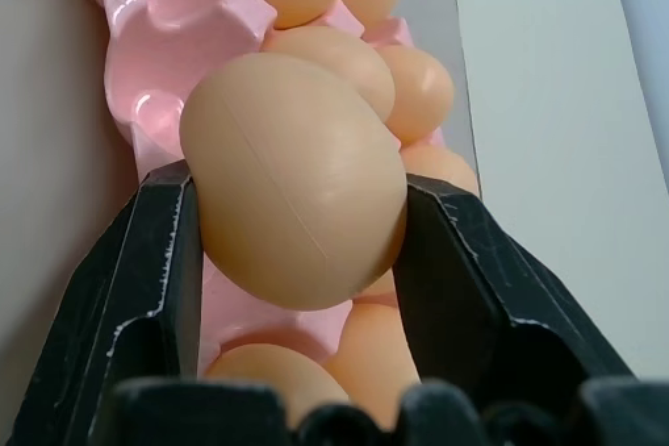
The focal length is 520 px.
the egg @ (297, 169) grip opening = 3 cm
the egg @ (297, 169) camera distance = 8 cm
